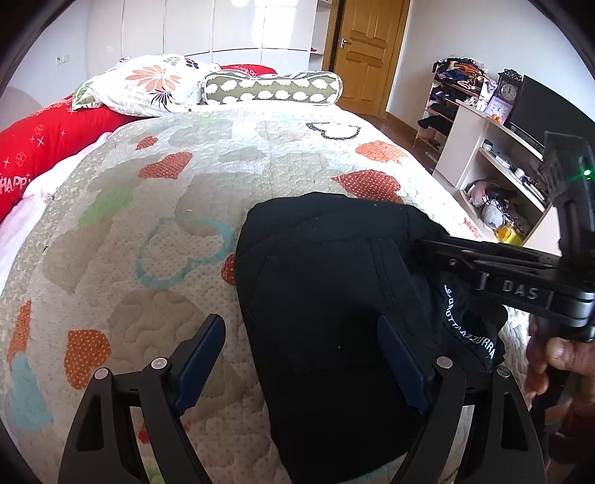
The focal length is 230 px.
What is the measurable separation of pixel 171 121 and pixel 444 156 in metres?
1.687

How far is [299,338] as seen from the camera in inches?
4.68

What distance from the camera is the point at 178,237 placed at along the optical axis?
7.85 inches

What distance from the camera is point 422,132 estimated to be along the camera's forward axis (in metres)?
1.881

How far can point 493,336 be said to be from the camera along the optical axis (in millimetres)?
115

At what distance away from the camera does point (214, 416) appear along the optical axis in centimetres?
10.8

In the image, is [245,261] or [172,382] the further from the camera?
[245,261]

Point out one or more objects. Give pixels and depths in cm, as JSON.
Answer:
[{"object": "bed", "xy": [261, 156], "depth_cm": 31.3}, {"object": "pants", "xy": [327, 298], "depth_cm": 13.2}]

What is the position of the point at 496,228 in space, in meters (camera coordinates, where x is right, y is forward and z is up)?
(1.163, 1.035, 0.147)

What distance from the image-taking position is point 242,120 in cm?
41.8

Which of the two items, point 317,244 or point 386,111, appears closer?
point 317,244

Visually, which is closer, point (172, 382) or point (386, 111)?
point (172, 382)

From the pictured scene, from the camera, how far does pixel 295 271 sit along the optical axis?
0.470ft

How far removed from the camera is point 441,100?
1.419m

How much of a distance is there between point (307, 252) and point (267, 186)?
0.143 meters

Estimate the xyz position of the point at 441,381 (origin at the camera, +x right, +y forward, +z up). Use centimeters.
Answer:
(4.7, 6.0, -4.4)

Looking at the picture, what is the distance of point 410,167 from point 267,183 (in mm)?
244

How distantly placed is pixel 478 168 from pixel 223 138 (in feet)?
5.249
